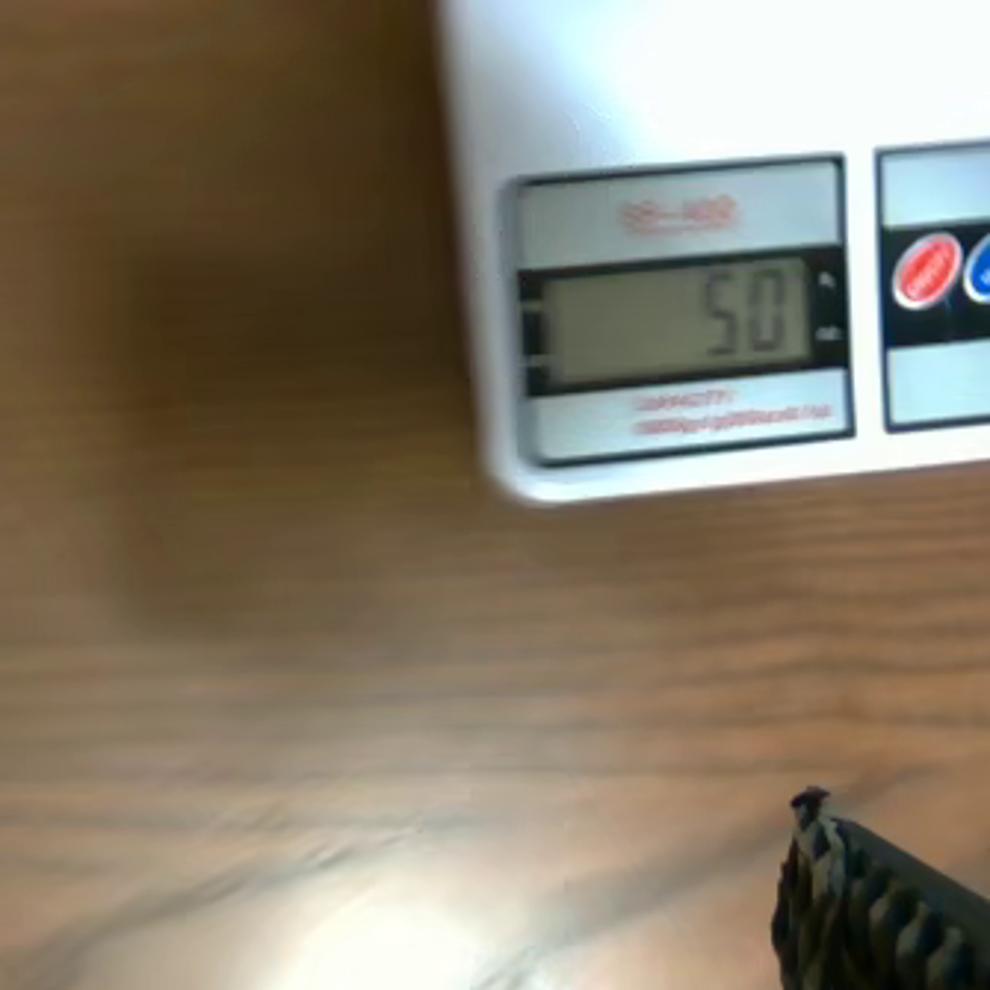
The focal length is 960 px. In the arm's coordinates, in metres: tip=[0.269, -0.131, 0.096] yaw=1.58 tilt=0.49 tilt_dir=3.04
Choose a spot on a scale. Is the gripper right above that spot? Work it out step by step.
Scale: at (843, 220)
Spot straight below the gripper: (349, 707)
Offset right in the picture ≈ 0.095 m
Offset up in the picture ≈ 0.099 m
Picture right, in the arm's axes = (cos(yaw), sin(yaw)) = (cos(1.58), sin(1.58)) = (-0.009, 1.000)
Picture up, in the arm's axes = (-sin(yaw), cos(yaw)) = (-1.000, -0.009)
Move = offset right × picture right + offset up × picture up = 0.095 × (-0.009, 1.000) + 0.099 × (-1.000, -0.009) = (-0.100, 0.094) m
Target = tip + move = (0.269, -0.131) + (-0.100, 0.094) = (0.169, -0.037) m
Length of the move = √((-0.100)² + 0.094²) = 0.137 m
Lined up (within 0.02 m)? 0.137 ≥ 0.02, so no
